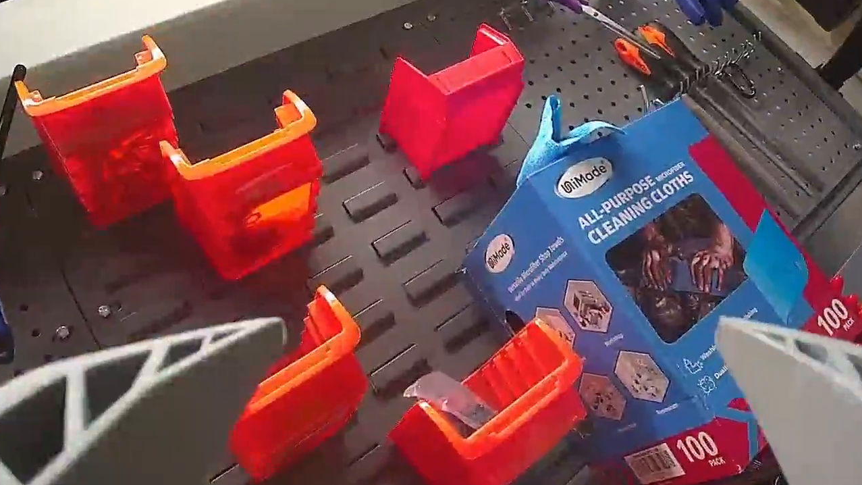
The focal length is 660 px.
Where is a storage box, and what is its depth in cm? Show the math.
Pixel: (621, 244)
Edges: (557, 158), (759, 449)
Size in pixels = √((759 − 557)² + (449 − 158)²) = 354 px
Real size ≈ 23.3 cm
Distance from the camera = focal length × real size / size in pixels = 660 × 23.3 / 354 = 43.4 cm
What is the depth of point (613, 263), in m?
0.44
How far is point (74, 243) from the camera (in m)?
0.53
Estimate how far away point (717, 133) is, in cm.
82.0
